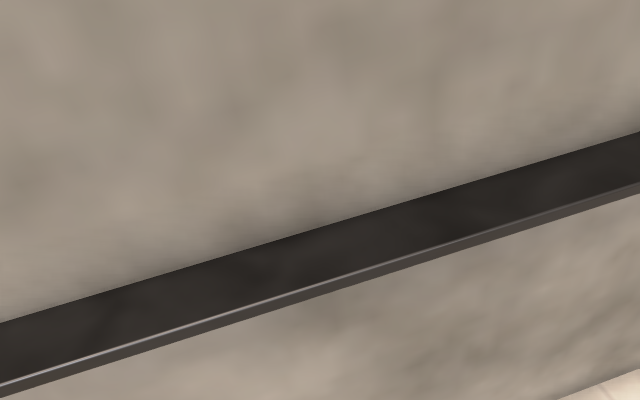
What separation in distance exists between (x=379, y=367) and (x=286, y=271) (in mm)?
181

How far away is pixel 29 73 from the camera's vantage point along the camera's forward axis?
7.34 inches

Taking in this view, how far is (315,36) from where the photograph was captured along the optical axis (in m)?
0.210

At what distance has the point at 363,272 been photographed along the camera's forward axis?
0.804 ft

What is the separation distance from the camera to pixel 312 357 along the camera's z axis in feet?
1.154

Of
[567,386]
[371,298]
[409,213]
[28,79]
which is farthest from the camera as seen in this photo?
[567,386]

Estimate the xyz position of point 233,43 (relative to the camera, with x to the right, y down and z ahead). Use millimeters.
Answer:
(-38, -68, 202)

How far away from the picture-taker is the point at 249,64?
20.9 cm

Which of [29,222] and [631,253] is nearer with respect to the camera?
[29,222]

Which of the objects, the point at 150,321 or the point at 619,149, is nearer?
the point at 150,321

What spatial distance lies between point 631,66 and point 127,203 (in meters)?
0.294

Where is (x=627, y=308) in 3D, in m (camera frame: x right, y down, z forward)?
(0.298, 0.105, 0.449)

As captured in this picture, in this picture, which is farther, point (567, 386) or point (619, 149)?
point (567, 386)

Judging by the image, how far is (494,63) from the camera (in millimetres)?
245

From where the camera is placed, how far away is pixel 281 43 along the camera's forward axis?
20.8 cm

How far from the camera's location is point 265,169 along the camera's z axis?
243 mm

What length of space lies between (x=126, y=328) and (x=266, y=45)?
15.6cm

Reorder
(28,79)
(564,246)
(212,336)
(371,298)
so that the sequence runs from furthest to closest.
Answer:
(564,246) > (371,298) > (212,336) > (28,79)

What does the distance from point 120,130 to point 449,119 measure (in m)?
0.170

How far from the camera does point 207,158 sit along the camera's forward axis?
23.0 cm

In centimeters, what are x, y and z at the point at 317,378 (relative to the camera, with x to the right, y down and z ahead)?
(-0.2, 14.2, 37.0)

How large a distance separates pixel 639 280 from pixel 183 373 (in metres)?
0.402

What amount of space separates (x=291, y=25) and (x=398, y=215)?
4.94 inches
